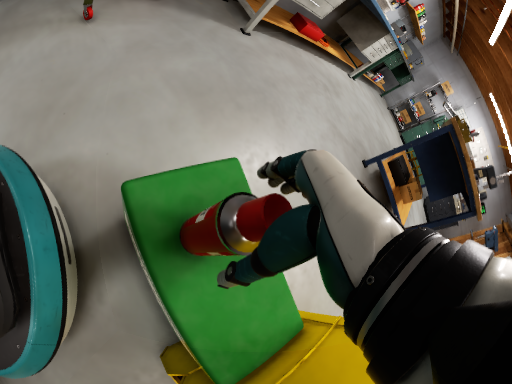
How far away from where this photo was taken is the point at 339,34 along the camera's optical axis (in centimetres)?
216.0

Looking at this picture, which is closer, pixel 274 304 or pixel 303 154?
pixel 303 154

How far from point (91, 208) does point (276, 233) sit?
605 mm

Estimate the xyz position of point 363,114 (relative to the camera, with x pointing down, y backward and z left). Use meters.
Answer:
(-0.928, -2.090, -1.287)

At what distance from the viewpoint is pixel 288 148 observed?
102.6 centimetres

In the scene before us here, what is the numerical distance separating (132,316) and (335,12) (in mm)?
3169

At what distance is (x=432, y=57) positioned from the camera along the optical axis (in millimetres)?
2566

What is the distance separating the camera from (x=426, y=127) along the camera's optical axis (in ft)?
9.577

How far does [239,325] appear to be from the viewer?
0.309 m

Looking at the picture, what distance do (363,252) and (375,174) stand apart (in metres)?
1.997

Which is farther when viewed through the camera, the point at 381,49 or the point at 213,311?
the point at 381,49

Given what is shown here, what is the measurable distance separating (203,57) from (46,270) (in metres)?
1.072

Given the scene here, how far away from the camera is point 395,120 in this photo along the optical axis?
12.420ft

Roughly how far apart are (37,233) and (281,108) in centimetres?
118.2

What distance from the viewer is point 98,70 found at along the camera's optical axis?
53.7 cm

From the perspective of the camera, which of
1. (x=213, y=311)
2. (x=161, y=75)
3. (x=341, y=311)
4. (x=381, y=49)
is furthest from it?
(x=381, y=49)

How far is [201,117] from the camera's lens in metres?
0.770

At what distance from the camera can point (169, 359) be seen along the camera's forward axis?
391mm

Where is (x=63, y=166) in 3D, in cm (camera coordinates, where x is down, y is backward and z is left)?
(-7.8, -42.3, 58.8)

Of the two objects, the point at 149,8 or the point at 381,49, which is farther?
the point at 381,49

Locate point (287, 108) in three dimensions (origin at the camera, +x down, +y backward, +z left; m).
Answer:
(-0.497, -1.136, -0.188)

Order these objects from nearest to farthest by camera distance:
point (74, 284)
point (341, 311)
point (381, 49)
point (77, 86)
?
point (74, 284) → point (77, 86) → point (341, 311) → point (381, 49)

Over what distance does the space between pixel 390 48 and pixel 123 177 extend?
116.88 inches
